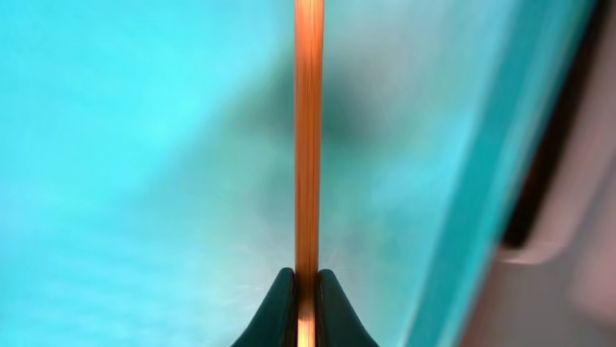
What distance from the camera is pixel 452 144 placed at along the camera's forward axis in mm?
130

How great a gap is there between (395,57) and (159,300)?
16.1cm

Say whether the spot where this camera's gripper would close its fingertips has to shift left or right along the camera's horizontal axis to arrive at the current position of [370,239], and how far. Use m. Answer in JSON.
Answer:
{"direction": "right", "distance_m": 0.030}

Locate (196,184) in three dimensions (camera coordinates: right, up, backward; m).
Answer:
(-0.050, -0.006, -0.143)

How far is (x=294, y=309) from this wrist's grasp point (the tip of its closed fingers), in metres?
0.025

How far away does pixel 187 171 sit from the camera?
0.466 ft

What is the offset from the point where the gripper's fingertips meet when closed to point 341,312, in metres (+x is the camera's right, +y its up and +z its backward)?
(0.008, 0.005, 0.029)

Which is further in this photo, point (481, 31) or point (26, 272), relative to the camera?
point (26, 272)

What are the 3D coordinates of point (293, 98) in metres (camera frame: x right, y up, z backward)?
(-0.005, 0.031, -0.131)

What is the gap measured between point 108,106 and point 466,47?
15.2cm

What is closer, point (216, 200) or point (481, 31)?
point (481, 31)

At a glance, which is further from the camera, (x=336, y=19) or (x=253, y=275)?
(x=253, y=275)

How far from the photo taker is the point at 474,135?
12.8cm

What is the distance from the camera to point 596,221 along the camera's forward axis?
131mm

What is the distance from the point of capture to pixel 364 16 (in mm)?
122

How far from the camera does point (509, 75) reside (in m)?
0.121

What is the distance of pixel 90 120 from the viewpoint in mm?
139

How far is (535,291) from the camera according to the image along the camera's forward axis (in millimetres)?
141

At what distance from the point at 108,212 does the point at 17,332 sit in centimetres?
9.4

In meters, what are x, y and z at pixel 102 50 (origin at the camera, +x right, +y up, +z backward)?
(-0.087, 0.052, -0.132)

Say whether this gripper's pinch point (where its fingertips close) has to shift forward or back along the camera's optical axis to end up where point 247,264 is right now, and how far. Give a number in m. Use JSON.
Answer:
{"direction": "forward", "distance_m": 0.056}

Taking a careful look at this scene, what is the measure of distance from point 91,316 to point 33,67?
0.126 meters

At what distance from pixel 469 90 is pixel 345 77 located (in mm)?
50

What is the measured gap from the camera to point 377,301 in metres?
0.150

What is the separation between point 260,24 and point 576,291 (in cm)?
18.0
